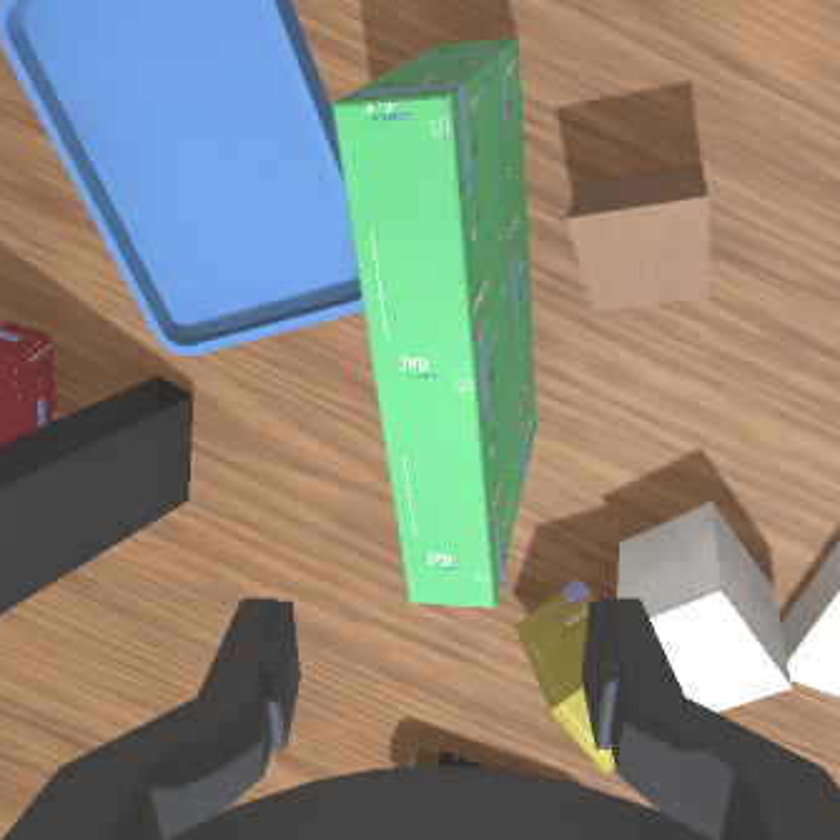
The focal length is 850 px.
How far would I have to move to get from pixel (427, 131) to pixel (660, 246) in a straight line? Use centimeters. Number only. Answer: 13.5
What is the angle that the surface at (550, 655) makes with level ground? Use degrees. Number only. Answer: 90
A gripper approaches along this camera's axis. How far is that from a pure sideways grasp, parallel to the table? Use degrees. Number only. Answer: 58
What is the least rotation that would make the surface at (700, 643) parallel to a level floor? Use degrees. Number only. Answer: 0
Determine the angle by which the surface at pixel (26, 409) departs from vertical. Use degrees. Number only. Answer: 0
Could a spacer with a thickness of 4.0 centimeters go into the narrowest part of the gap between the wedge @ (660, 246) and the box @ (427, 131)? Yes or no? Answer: No
